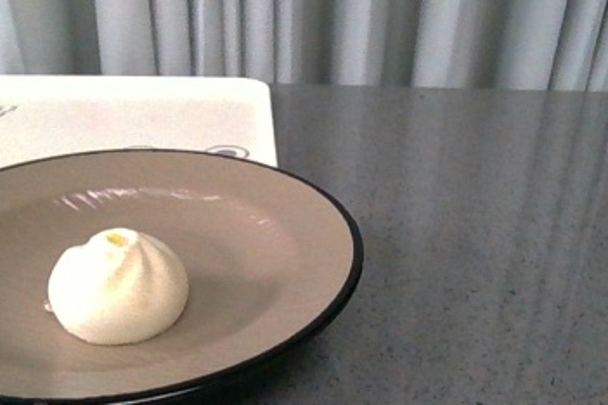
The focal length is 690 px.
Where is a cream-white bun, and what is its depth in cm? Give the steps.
Position in the image: (120, 286)
Edge pixels: (47, 287), (187, 287)
Apparent size = 187 - 47 = 140 px
Actual size ≈ 5.8 cm
Depth = focal length · actual size / apparent size = 690 · 5.8 / 140 = 28.6 cm
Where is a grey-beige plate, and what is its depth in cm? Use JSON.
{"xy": [257, 237], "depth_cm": 35.1}
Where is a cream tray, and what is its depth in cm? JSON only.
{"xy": [66, 125], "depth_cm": 59.3}
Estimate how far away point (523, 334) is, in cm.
33.8
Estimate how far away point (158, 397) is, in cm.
22.2
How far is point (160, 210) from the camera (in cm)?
38.1
